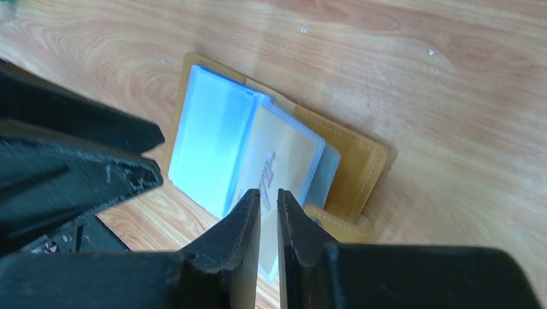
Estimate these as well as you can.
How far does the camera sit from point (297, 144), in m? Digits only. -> 0.171
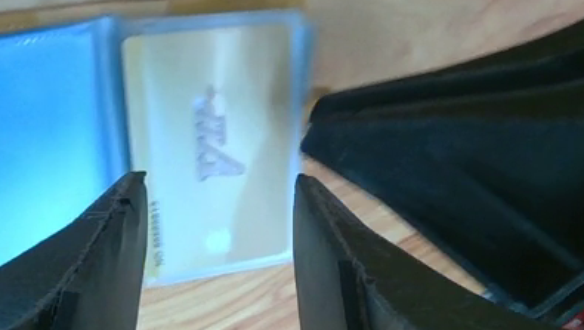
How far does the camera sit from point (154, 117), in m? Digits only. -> 0.200
